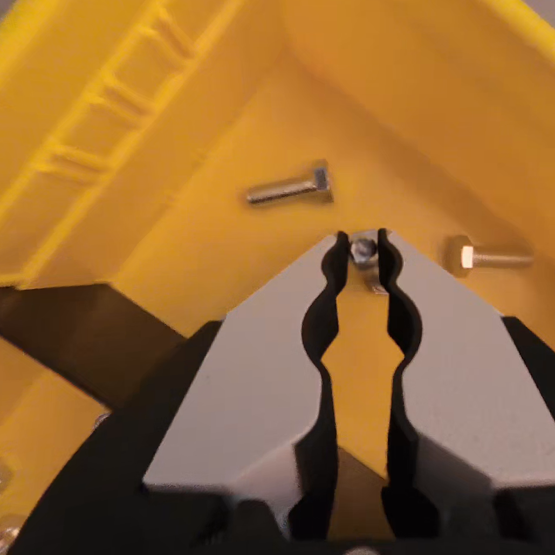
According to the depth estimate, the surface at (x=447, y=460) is 0.063 m from the camera.
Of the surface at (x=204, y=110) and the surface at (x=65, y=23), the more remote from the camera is the surface at (x=204, y=110).
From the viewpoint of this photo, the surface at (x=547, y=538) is 0.051 m away.
